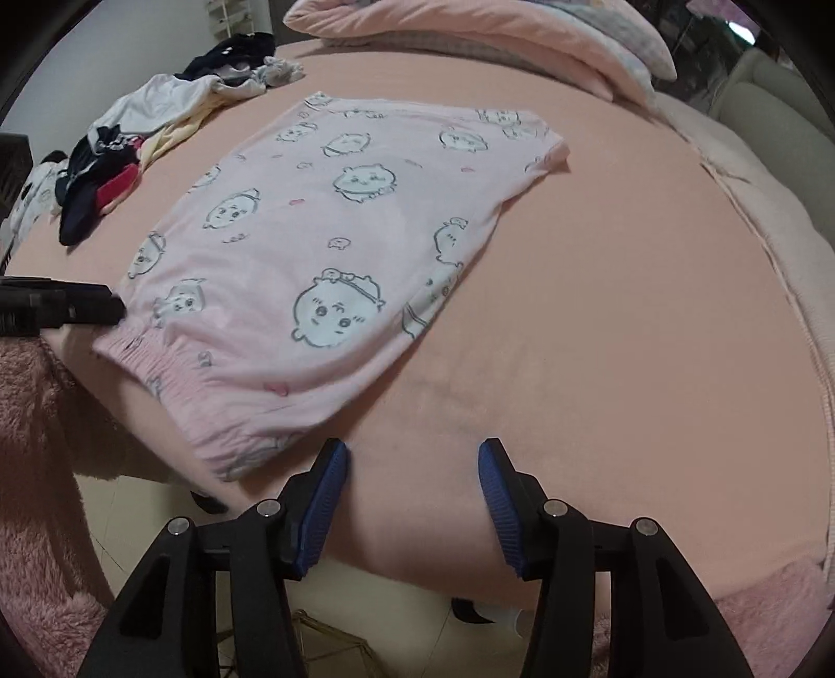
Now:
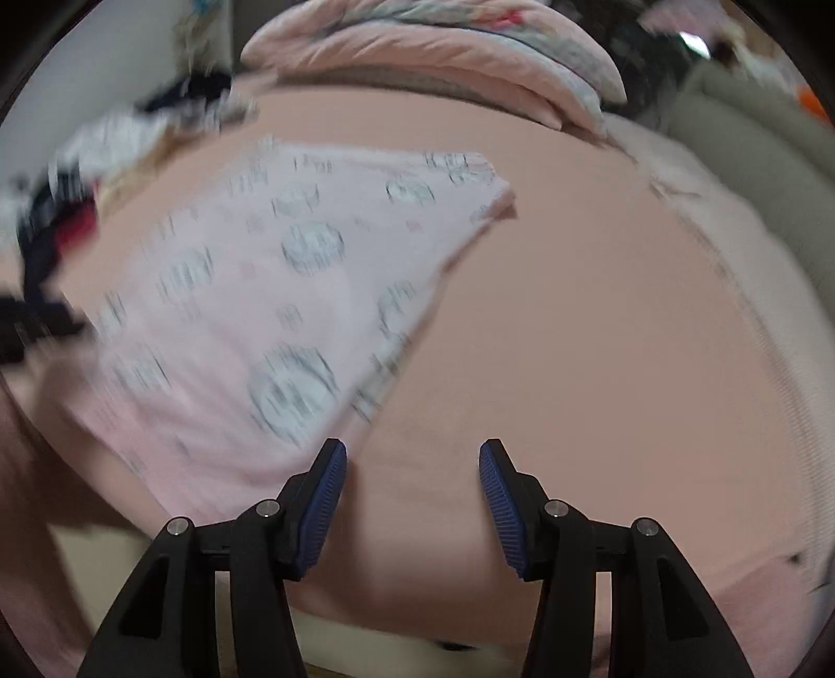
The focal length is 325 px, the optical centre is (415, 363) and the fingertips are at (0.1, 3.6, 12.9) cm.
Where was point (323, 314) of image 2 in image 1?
[375, 243]
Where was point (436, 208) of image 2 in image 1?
[490, 157]
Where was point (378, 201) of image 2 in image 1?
[431, 147]
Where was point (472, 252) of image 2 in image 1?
[526, 198]
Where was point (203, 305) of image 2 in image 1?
[249, 235]
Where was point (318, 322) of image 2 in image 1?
[370, 250]
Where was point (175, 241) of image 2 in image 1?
[220, 182]
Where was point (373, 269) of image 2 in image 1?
[427, 206]
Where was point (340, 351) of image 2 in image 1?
[392, 276]
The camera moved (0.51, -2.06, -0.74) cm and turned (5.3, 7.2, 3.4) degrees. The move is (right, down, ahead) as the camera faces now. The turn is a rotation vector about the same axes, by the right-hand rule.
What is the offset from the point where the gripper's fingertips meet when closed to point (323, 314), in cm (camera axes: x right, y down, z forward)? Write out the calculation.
Match in image 1: (375, 243)
Lens distortion: too large to triangulate
Depth ≈ 17.4 cm
Right of the camera ≈ -5.1 cm
Down from the camera ≈ -2.7 cm
From the fingertips = (right, down, depth) - fingertips = (-5.1, -2.7, 17.4) - (0.1, 3.6, 12.9) = (-5.2, -6.3, 4.5) cm
Between the fingers? no
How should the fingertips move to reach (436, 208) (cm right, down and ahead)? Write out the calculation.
Match in image 1: (490, 157)
Lens distortion: too large to triangulate
Depth ≈ 24.5 cm
Right of the camera ≈ 1.8 cm
Down from the camera ≈ -12.7 cm
From the fingertips = (right, down, depth) - fingertips = (1.8, -12.7, 24.5) - (0.1, 3.6, 12.9) = (1.7, -16.3, 11.6) cm
Between the fingers? no
